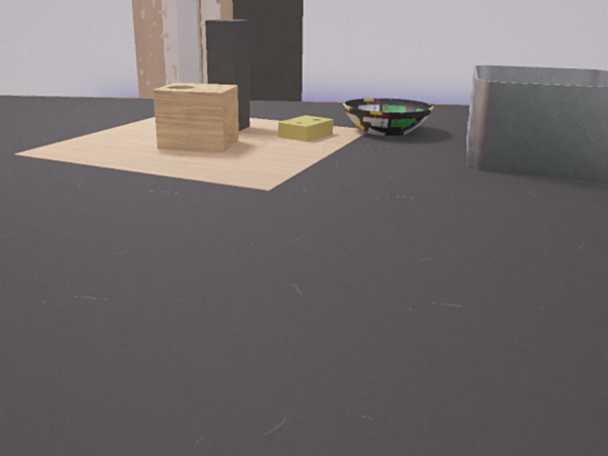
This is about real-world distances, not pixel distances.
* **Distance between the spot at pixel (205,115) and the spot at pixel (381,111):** 0.25 metres
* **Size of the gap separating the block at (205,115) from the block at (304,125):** 0.06 metres
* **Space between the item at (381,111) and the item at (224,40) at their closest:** 0.14 metres
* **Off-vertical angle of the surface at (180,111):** 0 deg
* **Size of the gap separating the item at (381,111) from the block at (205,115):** 0.17 metres
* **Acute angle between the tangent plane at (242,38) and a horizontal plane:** 90 deg
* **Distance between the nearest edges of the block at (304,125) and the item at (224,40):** 0.07 metres
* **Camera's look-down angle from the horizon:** 20 deg
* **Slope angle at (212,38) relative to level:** 90 deg
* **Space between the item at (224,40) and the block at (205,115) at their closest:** 0.05 metres
